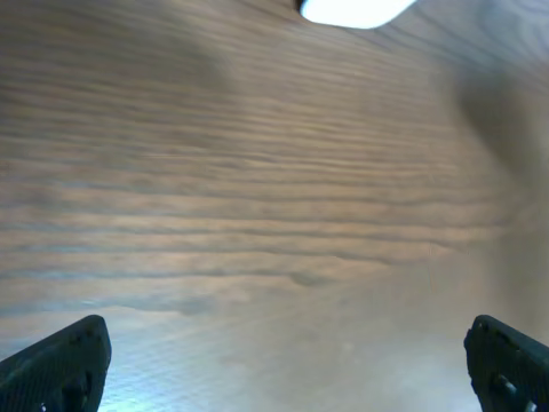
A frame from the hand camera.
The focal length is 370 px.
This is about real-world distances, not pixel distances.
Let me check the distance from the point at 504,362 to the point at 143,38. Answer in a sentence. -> A string stretched from the point at 504,362 to the point at 143,38 would measure 8.6 inches.
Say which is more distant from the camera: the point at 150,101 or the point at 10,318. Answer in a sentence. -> Between the point at 150,101 and the point at 10,318, the one lying at greater depth is the point at 150,101.
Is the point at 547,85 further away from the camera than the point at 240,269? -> Yes.
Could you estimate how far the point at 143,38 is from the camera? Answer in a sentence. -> The depth of the point at 143,38 is 8.1 inches.
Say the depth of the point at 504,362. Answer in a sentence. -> The distance between the camera and the point at 504,362 comes out to 3.0 inches.
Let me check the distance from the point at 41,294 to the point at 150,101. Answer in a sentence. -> The 3D distance between the point at 41,294 and the point at 150,101 comes to 4.4 inches.
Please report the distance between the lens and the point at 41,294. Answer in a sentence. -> The distance between the lens and the point at 41,294 is 7.0 inches.
